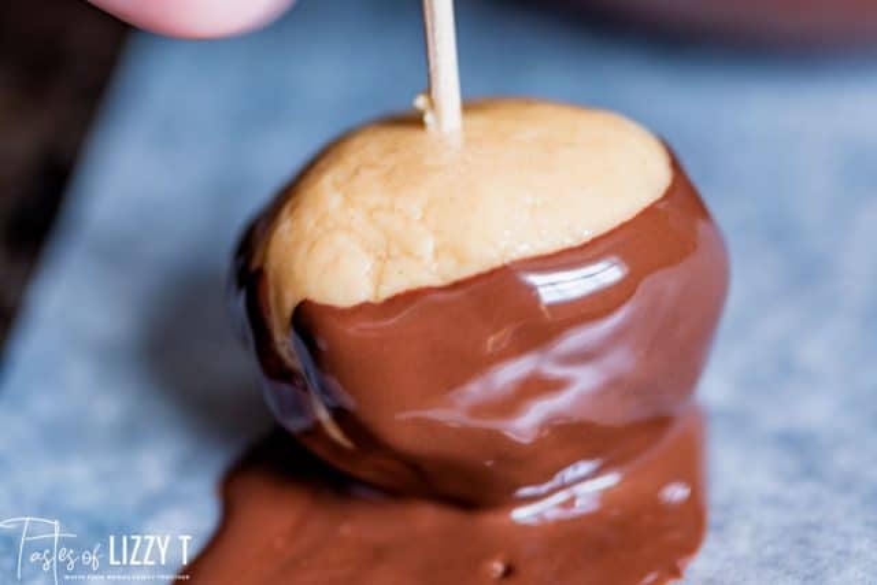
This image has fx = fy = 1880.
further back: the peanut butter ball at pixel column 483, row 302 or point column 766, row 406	point column 766, row 406
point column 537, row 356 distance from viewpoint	4.6 inches
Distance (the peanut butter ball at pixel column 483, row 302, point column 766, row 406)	1.2 inches
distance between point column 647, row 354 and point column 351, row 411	0.8 inches
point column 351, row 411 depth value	4.6 inches
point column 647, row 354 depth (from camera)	4.7 inches
